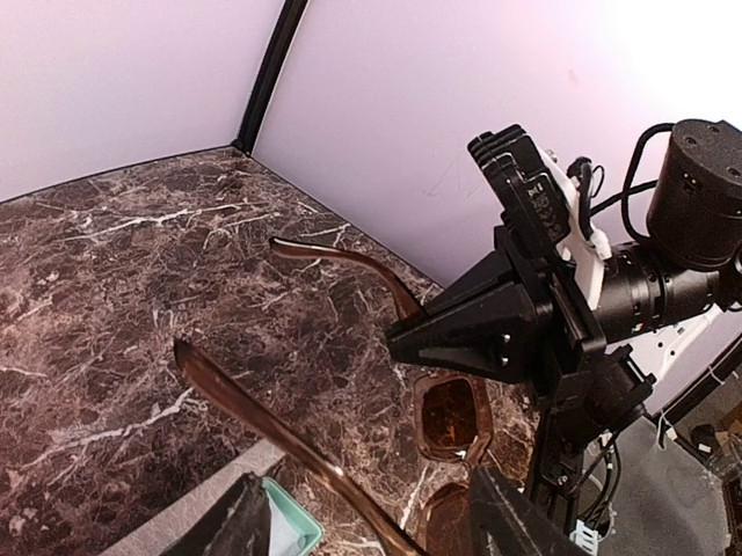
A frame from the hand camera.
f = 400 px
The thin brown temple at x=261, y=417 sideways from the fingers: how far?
left by 0.026 m
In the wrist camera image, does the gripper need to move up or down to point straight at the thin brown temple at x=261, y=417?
up
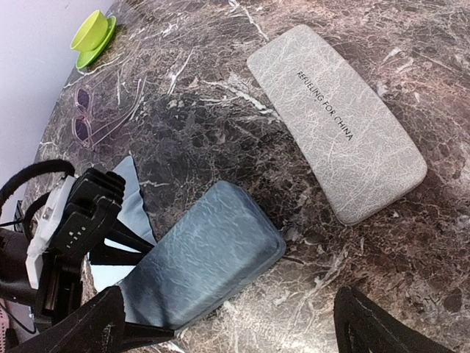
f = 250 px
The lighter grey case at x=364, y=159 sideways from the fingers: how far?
right by 0.081 m
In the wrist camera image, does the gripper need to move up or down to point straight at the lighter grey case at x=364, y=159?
up
